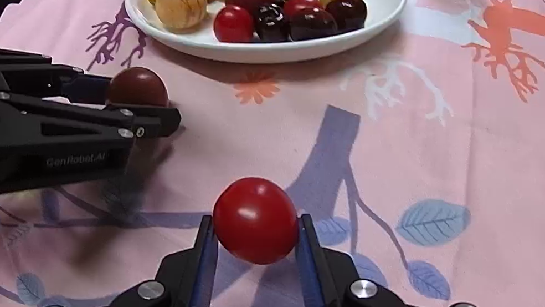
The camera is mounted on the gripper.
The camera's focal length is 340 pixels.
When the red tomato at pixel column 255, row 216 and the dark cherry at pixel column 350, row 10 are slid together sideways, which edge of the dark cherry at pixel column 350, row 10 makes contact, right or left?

left

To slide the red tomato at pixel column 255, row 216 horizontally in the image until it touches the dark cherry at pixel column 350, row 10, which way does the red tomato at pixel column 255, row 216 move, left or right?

right

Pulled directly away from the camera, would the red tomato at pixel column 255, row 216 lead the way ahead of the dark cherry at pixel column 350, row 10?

no

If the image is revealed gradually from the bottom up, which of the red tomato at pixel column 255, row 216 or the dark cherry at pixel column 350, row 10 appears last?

the dark cherry

